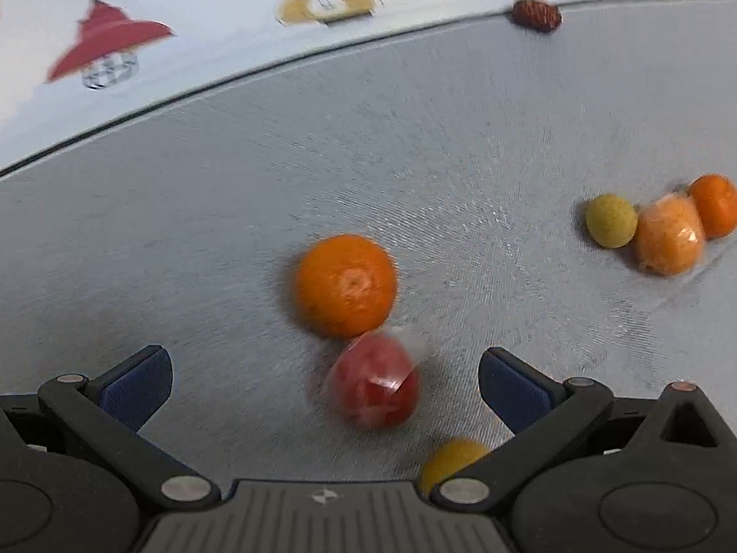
Estimate the distance between the camera and the wrapped red fruit located at (375, 387). Report lengths in centimeters. Just the number.
14.8
narrower than 2 cm, the wrapped red fruit located at (375, 387)? Write 1 for yes and 0 for no.
0
Distance between the yellow fruit located at (448, 461) and the wrapped red fruit located at (375, 387) please
Report lengths in centimeters. Just the number.
3.6
How far does the camera sit from the yellow fruit located at (448, 461) in centimeters? Just the number.
14.2
